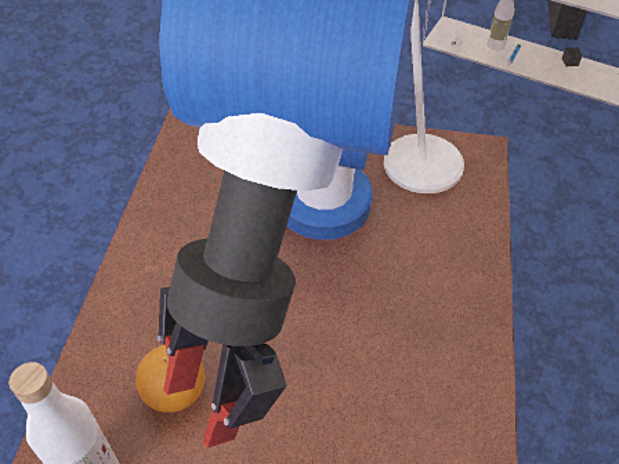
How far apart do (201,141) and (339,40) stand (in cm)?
10.4

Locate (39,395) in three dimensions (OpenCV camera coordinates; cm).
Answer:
(-22.5, 13.7, 57.3)

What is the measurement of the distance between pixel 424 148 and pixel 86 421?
2.062ft

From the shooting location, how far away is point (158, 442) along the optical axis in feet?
2.551

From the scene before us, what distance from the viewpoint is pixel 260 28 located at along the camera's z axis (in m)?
0.324

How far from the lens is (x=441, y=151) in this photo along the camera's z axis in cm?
106.3

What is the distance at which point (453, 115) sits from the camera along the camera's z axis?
2098mm

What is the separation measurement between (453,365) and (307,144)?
0.556 meters

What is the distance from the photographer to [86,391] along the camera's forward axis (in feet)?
2.684

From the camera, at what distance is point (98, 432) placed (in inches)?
26.35

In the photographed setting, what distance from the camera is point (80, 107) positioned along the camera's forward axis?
2109mm

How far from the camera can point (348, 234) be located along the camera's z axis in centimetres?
97.0

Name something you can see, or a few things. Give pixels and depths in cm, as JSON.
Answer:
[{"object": "bottle", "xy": [67, 438], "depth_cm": 62.2}]

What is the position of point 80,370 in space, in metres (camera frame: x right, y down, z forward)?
(-0.278, 0.169, 0.836)
